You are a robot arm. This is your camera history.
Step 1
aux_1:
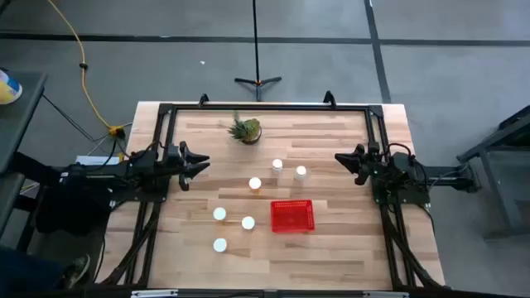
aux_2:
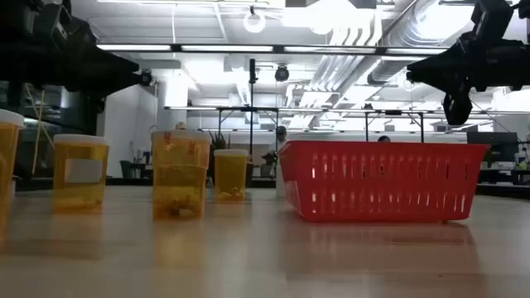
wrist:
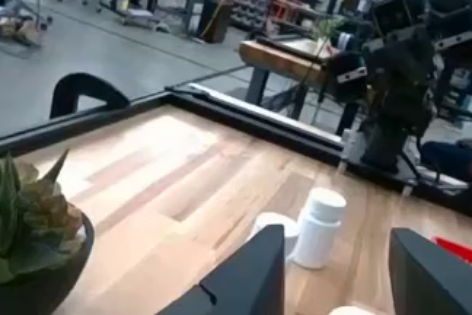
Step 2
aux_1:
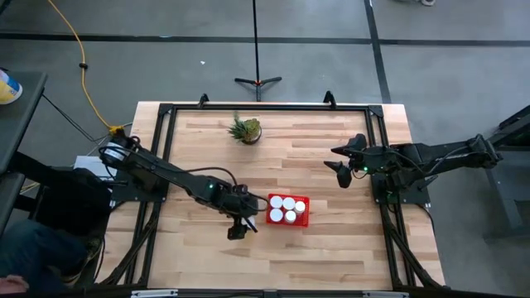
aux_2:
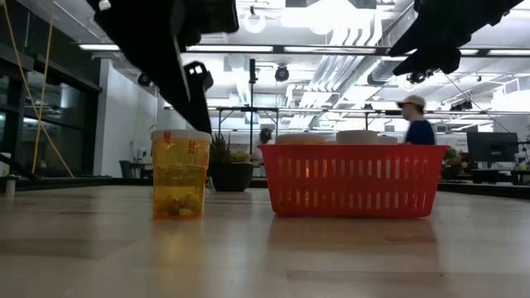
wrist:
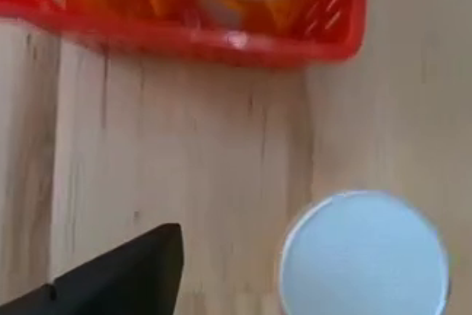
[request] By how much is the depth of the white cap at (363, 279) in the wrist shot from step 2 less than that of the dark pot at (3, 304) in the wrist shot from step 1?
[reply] 12.8 cm.
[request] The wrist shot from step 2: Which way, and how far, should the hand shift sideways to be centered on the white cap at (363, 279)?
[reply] 0.6 cm right.
